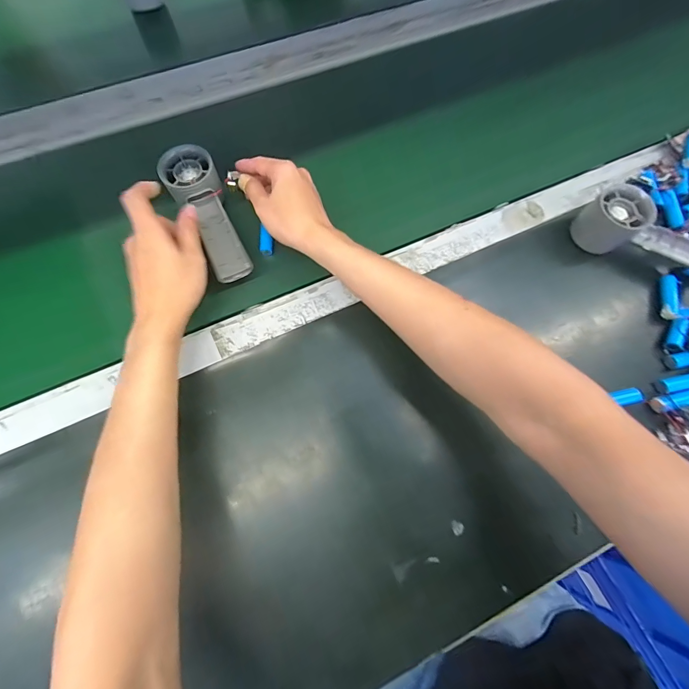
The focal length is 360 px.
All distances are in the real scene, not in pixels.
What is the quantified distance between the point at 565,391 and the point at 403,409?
0.501 ft

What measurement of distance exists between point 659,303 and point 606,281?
0.180ft

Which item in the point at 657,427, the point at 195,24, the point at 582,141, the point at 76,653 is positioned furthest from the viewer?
the point at 582,141

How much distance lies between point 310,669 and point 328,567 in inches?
2.71

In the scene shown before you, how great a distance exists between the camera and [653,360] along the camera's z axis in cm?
38.3

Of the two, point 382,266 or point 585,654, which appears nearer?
point 382,266

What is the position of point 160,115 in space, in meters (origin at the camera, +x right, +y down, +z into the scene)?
(-0.249, -0.310, 0.459)

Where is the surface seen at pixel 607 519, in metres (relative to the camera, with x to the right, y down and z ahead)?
(0.157, 0.103, 0.225)

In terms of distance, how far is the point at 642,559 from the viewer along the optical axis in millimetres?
213

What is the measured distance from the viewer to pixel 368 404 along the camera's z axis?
363mm

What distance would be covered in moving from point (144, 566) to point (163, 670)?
2.24 inches

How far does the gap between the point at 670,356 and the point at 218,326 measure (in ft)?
1.54

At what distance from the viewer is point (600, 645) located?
1.362ft

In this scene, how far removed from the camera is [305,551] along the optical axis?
1.092 ft

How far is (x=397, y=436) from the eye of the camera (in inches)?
14.12

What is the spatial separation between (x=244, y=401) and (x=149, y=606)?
0.17 meters

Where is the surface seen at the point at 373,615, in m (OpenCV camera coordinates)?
(0.024, 0.226, 0.321)

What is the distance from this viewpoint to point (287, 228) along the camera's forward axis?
0.34 m

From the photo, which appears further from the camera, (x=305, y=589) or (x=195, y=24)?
(x=195, y=24)

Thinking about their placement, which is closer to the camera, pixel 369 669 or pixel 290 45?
pixel 369 669

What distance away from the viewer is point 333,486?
348mm

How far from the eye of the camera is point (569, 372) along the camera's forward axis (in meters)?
0.25

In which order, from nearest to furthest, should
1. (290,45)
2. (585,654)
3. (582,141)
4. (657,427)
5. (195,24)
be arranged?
(657,427)
(585,654)
(290,45)
(195,24)
(582,141)
